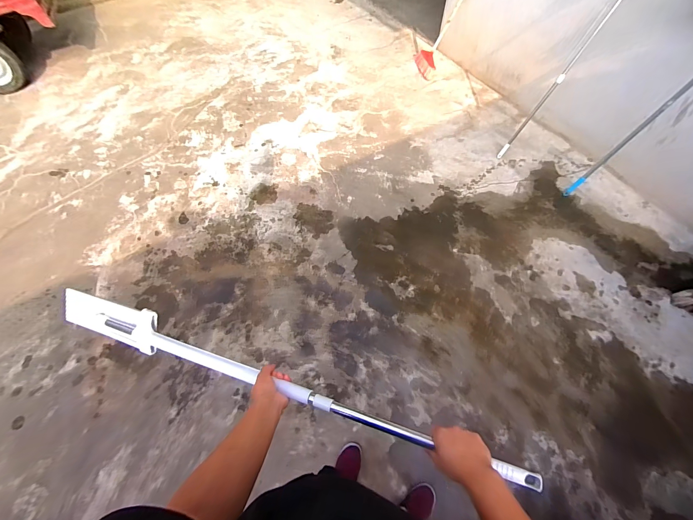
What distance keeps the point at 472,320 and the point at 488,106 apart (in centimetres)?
162.7

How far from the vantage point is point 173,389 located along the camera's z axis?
1374mm

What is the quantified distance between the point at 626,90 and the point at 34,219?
338.8 centimetres

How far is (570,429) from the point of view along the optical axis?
119.2 centimetres

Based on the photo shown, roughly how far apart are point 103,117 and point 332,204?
1852mm

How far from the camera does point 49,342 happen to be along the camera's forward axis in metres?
1.478

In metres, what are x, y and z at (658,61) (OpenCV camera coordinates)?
(1.461, -0.930, 1.396)

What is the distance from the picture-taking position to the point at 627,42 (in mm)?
1464

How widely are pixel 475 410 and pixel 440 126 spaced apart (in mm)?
1778

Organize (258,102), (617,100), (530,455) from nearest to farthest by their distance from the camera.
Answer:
(530,455) → (617,100) → (258,102)

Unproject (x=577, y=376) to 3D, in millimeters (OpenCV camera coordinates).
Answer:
(993, 501, 1280)

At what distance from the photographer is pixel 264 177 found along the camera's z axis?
1.985 meters

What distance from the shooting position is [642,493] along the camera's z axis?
3.548 feet

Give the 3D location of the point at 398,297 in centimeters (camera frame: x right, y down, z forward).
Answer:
(27.3, 19.7, 155.0)

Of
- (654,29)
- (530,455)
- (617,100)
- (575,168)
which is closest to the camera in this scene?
(530,455)

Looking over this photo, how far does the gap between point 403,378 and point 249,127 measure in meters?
1.953

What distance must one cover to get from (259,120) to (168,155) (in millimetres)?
675

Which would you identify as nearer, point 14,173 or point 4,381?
point 4,381

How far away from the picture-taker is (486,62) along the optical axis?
2144 millimetres

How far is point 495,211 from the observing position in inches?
68.94

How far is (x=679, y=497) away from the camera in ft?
3.439

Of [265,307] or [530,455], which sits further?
[265,307]

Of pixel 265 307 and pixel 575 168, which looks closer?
pixel 265 307
